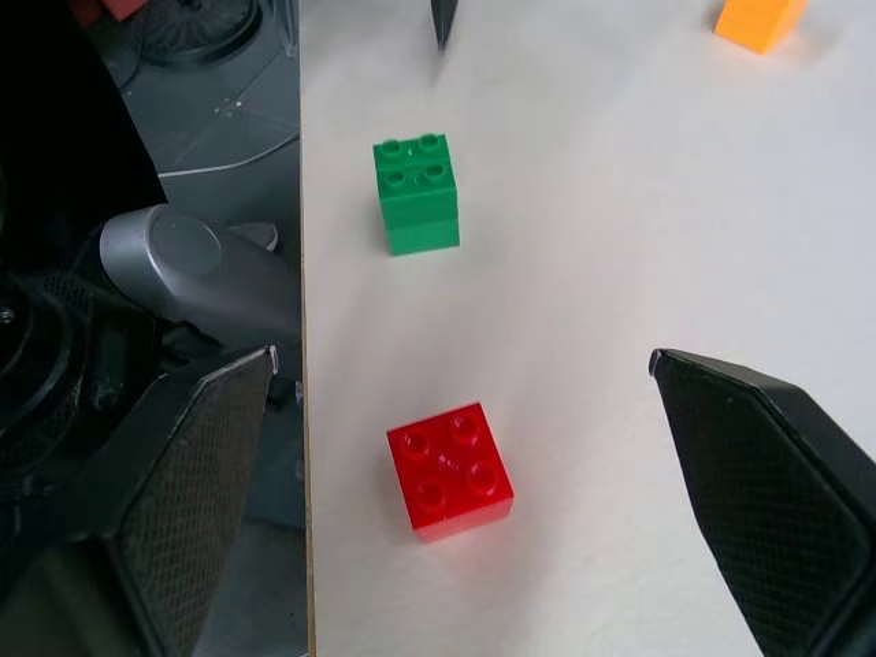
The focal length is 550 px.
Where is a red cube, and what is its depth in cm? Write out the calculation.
Position in the image: (455, 482)
Edges: (402, 488), (499, 457)
Size in the image = √((499 - 402)² + (488 - 457)²) = 102 px
Physical size ≈ 3.0 cm
Distance = focal length × physical size / size in the image = 550 × 3.0 / 102 = 16.2 cm
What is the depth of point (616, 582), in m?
0.171
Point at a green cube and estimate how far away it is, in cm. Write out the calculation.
Position in the image: (415, 171)
Edges: (408, 139), (427, 250)
Size in the image = √((427 - 408)² + (250 - 139)²) = 113 px
Physical size ≈ 4.6 cm
Distance = focal length × physical size / size in the image = 550 × 4.6 / 113 = 22.4 cm
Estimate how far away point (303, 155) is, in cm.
28.0
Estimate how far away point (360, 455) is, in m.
0.197
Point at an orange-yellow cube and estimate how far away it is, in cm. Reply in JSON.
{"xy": [756, 23], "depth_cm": 28.2}
